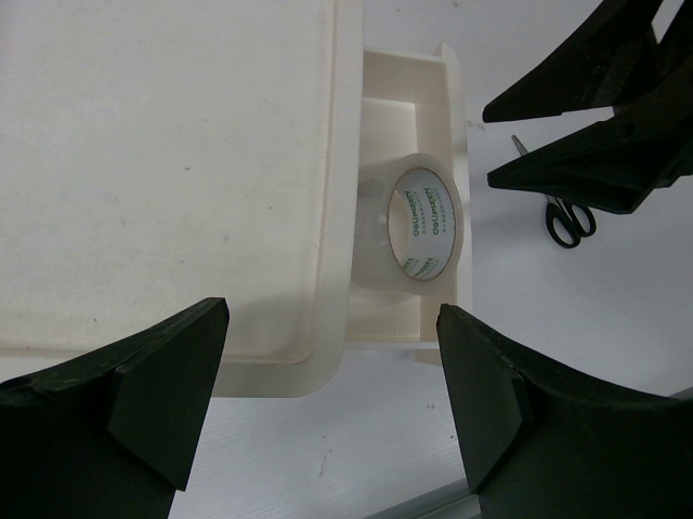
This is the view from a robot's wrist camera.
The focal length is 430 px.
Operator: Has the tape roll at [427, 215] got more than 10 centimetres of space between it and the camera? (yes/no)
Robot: Yes
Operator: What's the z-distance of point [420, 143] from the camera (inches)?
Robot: 15.8 inches
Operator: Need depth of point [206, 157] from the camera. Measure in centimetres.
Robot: 20.9 centimetres
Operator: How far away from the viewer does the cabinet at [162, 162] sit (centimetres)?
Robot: 20.4 centimetres
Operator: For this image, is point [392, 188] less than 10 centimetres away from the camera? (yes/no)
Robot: No
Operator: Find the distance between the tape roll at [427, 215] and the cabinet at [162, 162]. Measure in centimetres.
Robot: 20.1 centimetres
